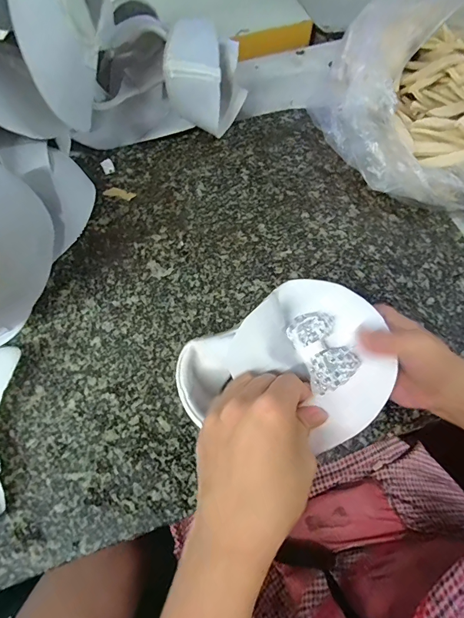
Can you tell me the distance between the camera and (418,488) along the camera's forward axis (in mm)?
378

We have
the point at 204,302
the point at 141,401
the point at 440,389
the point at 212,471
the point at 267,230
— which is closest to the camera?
the point at 212,471

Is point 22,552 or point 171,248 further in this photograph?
point 171,248

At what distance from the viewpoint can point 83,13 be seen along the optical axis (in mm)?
270

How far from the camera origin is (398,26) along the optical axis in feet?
0.969

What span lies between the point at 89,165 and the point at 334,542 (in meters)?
0.476

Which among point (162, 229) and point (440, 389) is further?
point (162, 229)

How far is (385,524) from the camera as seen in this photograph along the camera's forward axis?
1.160 feet

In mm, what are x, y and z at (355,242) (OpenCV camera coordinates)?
(126, -68, 362)

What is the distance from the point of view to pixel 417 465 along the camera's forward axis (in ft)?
1.319

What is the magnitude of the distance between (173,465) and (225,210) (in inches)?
9.88

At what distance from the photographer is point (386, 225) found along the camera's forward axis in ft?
1.218

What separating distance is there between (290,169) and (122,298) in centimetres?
23.4

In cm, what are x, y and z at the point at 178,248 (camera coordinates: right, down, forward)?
(-5.4, -6.1, 35.6)

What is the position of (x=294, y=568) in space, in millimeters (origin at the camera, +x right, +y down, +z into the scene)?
(65, 273, 371)

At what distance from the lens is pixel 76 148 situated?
42.5 centimetres

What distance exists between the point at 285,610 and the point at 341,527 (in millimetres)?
98

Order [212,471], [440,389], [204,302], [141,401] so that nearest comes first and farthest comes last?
[212,471] < [440,389] < [141,401] < [204,302]

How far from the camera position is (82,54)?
276mm

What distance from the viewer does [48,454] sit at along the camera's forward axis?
0.280 m

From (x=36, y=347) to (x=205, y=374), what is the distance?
15.7 cm

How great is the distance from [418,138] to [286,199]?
0.482ft

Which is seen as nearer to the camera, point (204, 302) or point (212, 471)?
point (212, 471)
